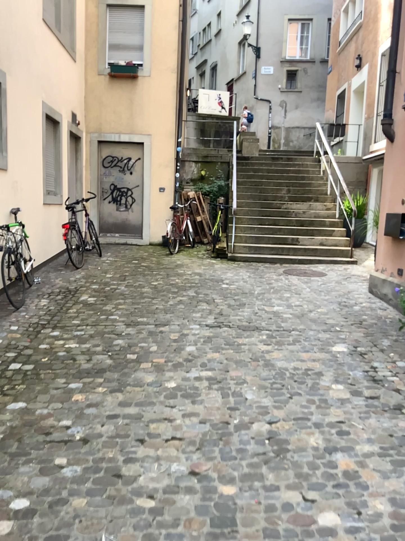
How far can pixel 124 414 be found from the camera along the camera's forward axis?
9.57ft

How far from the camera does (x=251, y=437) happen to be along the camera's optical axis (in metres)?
2.67

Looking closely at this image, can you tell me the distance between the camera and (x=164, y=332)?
4.45 meters

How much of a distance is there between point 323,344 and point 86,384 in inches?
85.3

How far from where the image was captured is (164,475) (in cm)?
234

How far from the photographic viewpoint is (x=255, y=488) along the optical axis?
2254mm

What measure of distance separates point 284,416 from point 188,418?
0.63 m

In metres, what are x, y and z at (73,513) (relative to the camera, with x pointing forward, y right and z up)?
(2.07, -0.59, -1.15)

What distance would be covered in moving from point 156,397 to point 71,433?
0.65m

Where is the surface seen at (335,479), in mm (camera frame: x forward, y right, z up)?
(2311, 694, -1114)

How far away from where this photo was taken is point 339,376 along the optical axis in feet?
11.5

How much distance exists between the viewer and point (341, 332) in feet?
14.8

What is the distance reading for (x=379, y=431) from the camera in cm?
275

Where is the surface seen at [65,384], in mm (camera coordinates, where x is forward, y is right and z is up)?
(3312, -1013, -891)

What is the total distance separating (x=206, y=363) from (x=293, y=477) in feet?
4.89

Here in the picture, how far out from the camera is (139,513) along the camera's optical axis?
81.7 inches
